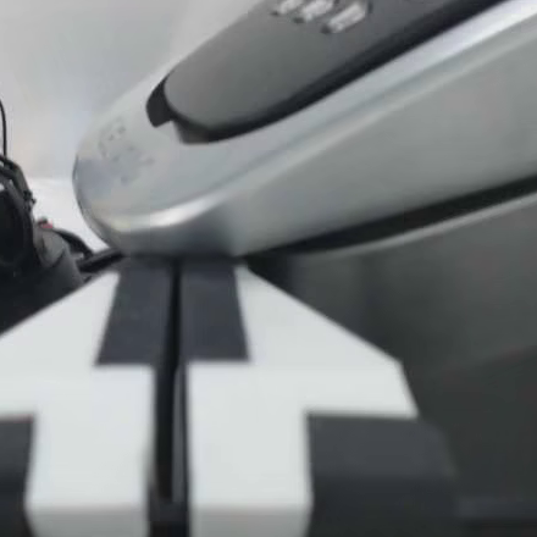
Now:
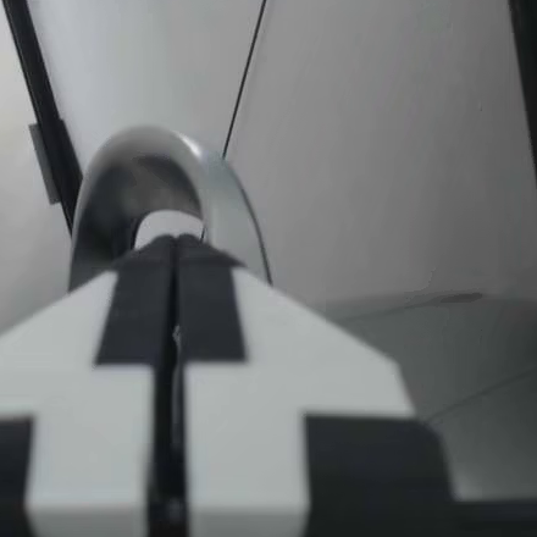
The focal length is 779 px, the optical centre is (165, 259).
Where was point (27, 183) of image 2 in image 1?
out of view
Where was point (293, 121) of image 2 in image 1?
out of view
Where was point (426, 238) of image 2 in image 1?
out of view
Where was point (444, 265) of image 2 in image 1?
out of view
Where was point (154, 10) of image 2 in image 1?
out of view
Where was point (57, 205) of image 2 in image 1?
out of view
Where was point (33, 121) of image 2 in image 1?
out of view
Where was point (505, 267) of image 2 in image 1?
out of view
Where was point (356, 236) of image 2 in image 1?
out of view
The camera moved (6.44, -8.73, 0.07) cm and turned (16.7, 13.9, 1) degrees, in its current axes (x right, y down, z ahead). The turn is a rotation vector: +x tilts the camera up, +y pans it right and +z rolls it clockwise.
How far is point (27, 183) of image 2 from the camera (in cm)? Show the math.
In image 1: out of view, so can't triangulate
Depth: about 75.4 cm
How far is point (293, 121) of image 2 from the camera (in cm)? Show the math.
In image 1: out of view, so can't triangulate
Depth: about 41.8 cm
